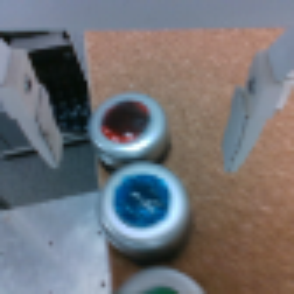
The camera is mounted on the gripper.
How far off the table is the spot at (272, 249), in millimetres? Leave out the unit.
0
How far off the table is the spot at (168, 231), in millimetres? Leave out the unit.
37
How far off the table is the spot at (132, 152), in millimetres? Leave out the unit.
36
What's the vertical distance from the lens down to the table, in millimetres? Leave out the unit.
282
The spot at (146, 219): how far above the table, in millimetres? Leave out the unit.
41
